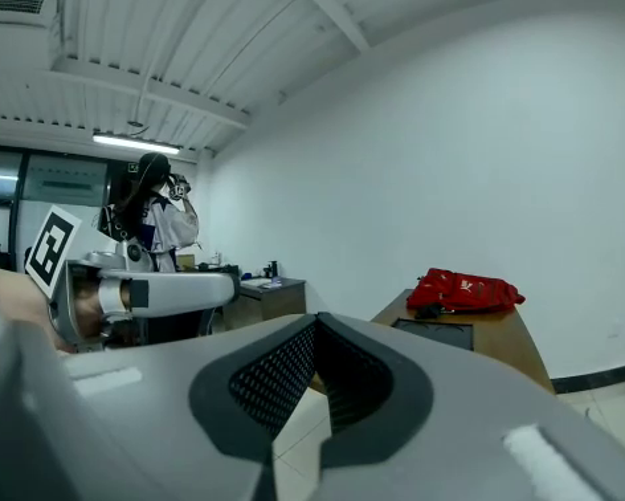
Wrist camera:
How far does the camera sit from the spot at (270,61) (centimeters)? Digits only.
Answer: 124.1
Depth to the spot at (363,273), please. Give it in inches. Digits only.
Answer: 50.9
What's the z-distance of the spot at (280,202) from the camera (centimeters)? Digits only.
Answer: 176.0
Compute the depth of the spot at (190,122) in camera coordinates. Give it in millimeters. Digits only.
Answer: 2008
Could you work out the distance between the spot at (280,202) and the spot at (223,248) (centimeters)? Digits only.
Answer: 128.0
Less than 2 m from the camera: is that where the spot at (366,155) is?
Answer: yes
